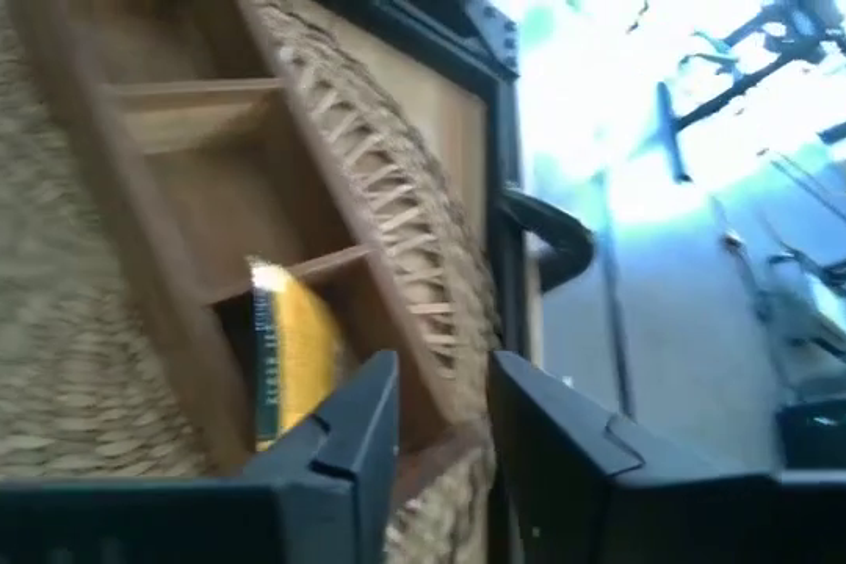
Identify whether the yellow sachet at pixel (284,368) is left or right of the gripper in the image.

left

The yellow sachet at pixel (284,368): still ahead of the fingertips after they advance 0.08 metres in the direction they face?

no

